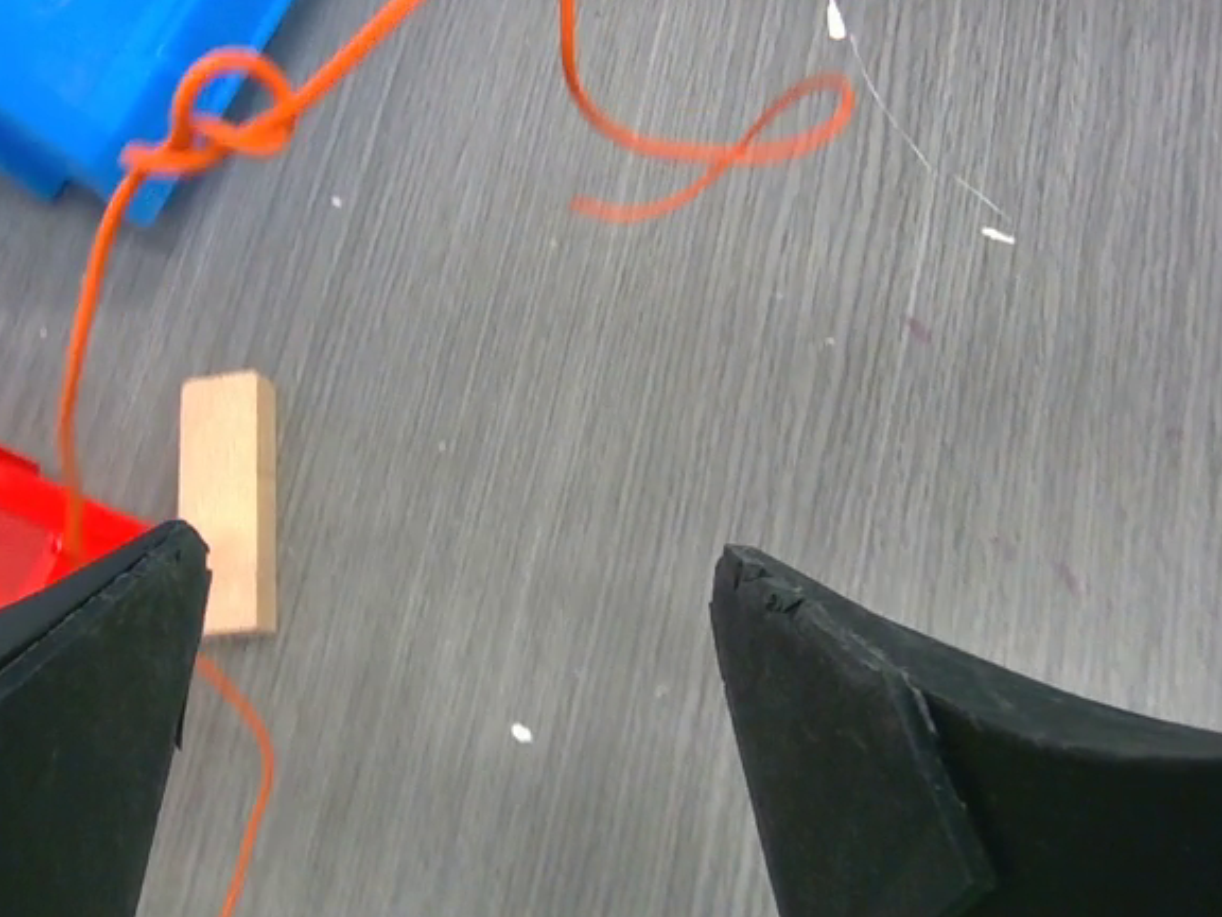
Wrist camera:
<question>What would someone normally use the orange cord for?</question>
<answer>A cord like that is normally used for tying or fastening things together.</answer>
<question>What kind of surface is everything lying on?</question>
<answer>A grey surface with a streaky wood-grain pattern</answer>
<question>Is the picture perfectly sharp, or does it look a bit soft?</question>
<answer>A bit soft and slightly blurry</answer>
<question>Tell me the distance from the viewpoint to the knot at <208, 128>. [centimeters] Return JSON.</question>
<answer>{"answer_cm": 28.4}</answer>
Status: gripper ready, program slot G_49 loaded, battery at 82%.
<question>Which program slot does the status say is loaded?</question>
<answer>Slot G_49</answer>
